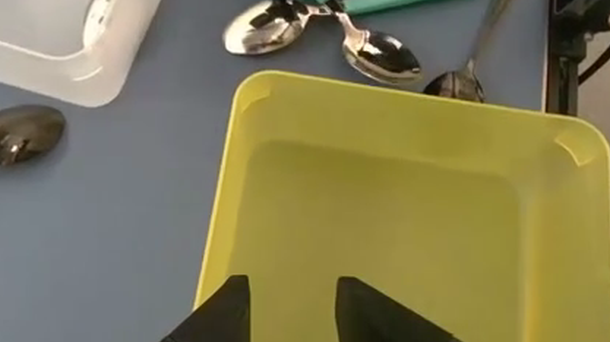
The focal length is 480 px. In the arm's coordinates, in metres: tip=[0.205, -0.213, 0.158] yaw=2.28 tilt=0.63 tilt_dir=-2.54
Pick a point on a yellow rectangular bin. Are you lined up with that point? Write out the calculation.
Yellow rectangular bin: pixel (410, 238)
Going straight down, the gripper lands at: (250, 327)
Offset right in the picture ≈ 0.095 m
Offset up in the picture ≈ 0.050 m
Picture right, in the arm's axes = (cos(yaw), sin(yaw)) = (cos(2.28), sin(2.28)) = (-0.651, 0.759)
Picture up, in the arm's axes = (-sin(yaw), cos(yaw)) = (-0.759, -0.651)
Move = offset right * picture right + offset up * picture up = 0.095 * (-0.651, 0.759) + 0.050 * (-0.759, -0.651) = (-0.100, 0.040) m
Target = tip + move = (0.205, -0.213) + (-0.100, 0.040) = (0.105, -0.173) m
Length of the move = sqrt((-0.100)^2 + 0.040^2) = 0.108 m
Lined up (within 0.02 m)? 0.108 >= 0.02, so no
